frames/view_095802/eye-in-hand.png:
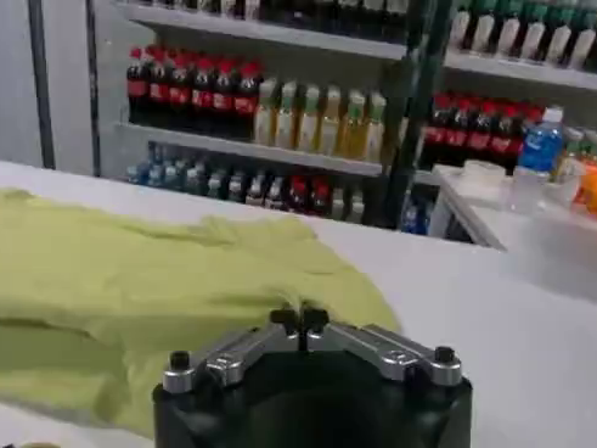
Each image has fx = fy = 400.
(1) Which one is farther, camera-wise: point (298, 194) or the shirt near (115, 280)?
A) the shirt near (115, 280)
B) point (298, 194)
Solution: B
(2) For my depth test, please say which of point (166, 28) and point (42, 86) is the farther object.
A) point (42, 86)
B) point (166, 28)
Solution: A
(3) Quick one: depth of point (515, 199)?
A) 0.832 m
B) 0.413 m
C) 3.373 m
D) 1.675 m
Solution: A
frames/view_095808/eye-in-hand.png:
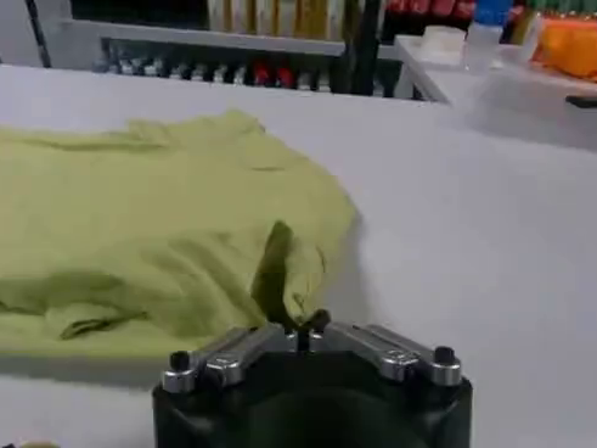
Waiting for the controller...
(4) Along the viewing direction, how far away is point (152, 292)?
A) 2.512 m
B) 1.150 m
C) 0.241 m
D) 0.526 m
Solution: C
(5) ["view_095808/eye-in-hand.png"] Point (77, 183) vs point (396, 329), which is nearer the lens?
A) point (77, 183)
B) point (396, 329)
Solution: B
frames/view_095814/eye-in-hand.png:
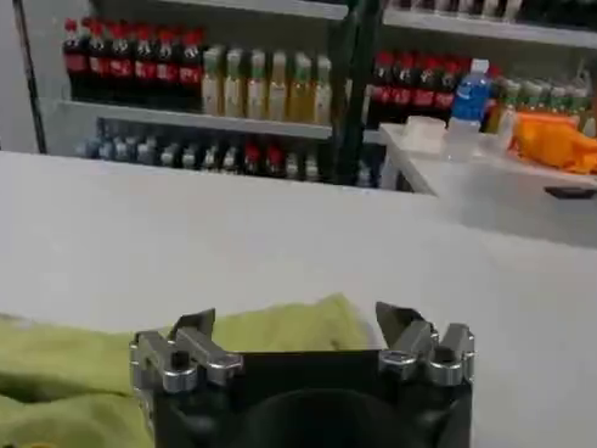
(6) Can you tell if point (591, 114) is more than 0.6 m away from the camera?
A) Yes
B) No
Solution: A
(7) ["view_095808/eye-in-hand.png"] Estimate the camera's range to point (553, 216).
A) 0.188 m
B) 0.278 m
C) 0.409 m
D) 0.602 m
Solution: C
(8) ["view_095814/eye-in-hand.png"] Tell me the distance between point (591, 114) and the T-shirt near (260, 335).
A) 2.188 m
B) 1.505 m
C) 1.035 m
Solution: B
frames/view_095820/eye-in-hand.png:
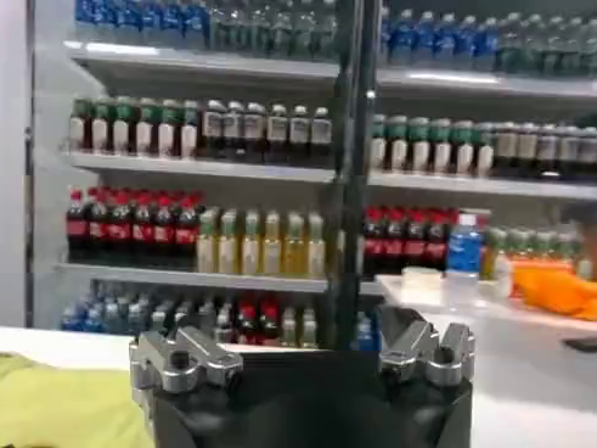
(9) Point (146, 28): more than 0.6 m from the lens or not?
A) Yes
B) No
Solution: A
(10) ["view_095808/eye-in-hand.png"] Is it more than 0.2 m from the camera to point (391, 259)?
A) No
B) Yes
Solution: B
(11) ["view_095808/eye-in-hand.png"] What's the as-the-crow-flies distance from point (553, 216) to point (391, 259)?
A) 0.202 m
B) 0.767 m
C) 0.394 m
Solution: A
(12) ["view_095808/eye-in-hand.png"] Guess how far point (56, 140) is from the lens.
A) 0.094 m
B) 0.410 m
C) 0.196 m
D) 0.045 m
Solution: B
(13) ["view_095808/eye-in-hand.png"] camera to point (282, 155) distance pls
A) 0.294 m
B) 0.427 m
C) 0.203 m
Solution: B
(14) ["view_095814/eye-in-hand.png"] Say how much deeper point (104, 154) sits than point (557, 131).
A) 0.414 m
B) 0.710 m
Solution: A
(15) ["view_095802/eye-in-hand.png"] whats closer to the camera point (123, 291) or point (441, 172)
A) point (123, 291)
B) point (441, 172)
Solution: A
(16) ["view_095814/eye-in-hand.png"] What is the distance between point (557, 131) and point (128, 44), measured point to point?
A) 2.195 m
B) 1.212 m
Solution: B
